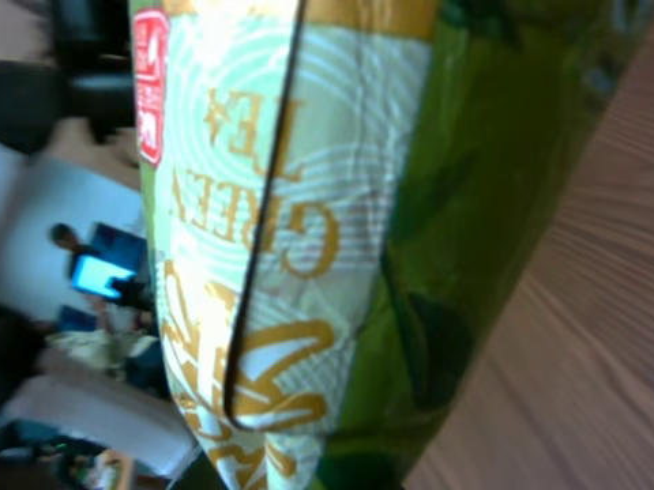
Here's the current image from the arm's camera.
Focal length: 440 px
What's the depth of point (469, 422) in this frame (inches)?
The depth is 15.5 in.
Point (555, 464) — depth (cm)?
Approximately 32.2 cm.
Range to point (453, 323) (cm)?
Roughly 7.4 cm.
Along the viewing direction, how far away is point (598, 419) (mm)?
Around 311 mm.
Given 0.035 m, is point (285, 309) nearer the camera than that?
nope
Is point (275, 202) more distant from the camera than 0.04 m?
yep
